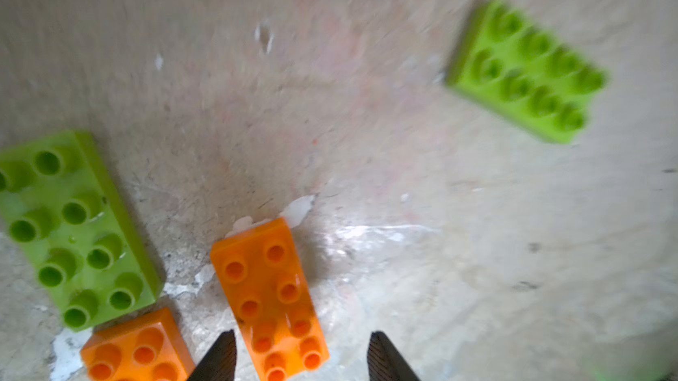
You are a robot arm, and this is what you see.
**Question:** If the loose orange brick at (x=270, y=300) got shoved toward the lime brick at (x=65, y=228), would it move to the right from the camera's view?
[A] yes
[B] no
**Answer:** [B]

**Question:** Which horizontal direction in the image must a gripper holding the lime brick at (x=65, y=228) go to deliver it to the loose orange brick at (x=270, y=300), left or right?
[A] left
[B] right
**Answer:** [B]

